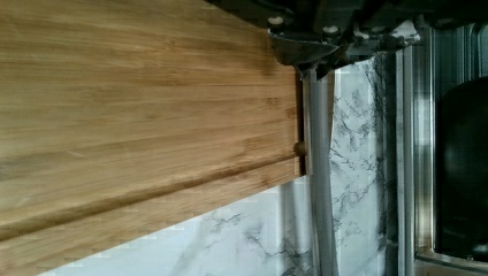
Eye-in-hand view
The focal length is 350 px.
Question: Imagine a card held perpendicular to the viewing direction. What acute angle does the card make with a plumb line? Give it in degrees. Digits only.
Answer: 42

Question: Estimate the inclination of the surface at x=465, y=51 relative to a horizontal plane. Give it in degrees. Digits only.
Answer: 31

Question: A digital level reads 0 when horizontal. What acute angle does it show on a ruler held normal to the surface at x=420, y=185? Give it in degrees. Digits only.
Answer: 7

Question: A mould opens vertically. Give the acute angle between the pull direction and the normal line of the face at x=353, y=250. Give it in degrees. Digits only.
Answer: 0

